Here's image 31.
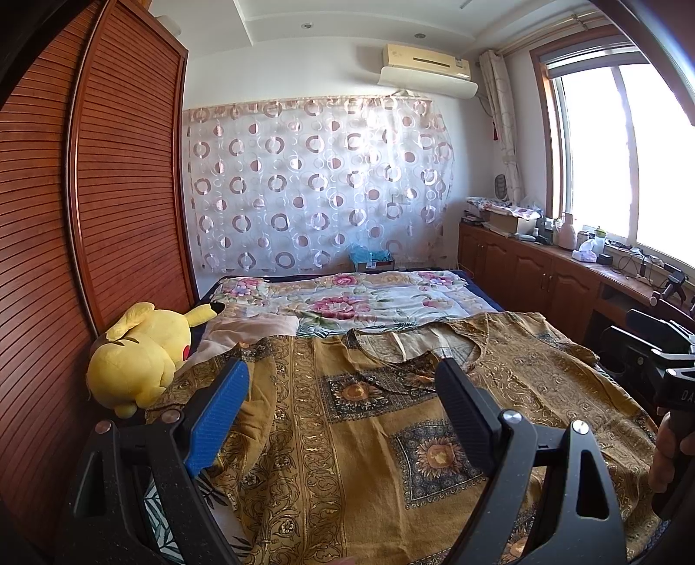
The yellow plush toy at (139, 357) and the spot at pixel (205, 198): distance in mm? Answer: 1735 millimeters
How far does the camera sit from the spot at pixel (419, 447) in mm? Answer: 239 millimeters
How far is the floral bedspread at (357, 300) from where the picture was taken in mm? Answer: 1258 millimeters
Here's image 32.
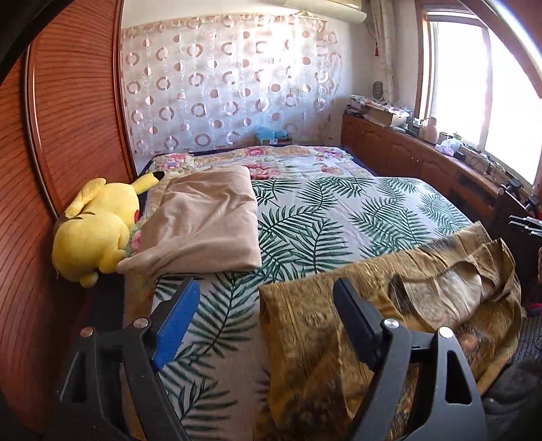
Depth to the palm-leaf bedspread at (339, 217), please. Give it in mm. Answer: 340 millimeters
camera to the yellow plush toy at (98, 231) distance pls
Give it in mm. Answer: 401 millimeters
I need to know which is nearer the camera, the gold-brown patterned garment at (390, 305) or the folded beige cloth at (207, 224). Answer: The gold-brown patterned garment
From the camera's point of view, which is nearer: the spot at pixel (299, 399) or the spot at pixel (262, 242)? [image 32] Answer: The spot at pixel (299, 399)
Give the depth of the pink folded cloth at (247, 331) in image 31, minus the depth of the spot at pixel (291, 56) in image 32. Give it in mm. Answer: -1081 millimeters
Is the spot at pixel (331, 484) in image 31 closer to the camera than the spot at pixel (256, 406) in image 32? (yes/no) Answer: No
